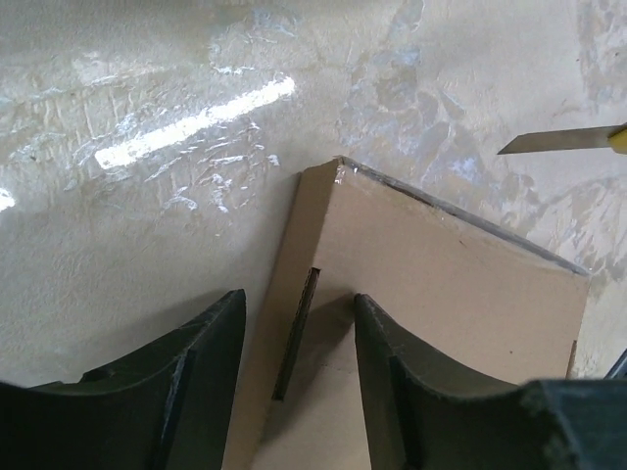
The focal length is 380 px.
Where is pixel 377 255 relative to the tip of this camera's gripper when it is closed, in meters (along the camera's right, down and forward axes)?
(0.031, -0.018, 0.005)

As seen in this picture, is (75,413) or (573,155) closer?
(75,413)

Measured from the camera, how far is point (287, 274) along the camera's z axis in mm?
155

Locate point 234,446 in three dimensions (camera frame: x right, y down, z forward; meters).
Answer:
(-0.035, 0.085, 0.154)

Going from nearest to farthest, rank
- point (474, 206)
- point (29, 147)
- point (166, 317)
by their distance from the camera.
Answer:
point (29, 147) < point (166, 317) < point (474, 206)

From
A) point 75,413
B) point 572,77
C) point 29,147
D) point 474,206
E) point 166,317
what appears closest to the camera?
point 75,413

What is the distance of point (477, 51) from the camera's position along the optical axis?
0.219 meters

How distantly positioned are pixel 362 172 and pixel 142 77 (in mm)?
88

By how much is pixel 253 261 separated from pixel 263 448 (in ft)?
0.237

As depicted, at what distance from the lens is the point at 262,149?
161mm

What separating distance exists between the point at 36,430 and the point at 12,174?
0.366ft

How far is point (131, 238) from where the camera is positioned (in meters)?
0.140

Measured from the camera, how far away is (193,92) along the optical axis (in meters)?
0.146

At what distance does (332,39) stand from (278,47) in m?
0.028

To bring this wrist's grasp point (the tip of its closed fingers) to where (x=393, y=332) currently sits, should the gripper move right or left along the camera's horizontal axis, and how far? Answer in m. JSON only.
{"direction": "right", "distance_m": 0.028}

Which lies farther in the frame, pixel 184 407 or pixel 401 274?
pixel 401 274

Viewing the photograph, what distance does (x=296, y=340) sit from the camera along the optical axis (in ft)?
0.460

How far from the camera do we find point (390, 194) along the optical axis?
0.500 ft

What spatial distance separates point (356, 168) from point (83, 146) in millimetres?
96

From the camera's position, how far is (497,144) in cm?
23.4

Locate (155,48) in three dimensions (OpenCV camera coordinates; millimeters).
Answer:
(-60, -69, 138)

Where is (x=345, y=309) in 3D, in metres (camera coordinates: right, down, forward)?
(0.010, 0.028, 0.149)

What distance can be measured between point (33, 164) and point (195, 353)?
0.090m

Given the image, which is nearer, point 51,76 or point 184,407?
point 184,407

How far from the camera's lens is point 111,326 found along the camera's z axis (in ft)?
0.455

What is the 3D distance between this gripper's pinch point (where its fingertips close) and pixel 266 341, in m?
0.023

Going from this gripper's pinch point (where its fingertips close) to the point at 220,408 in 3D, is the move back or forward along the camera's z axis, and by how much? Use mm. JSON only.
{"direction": "back", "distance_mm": 39}
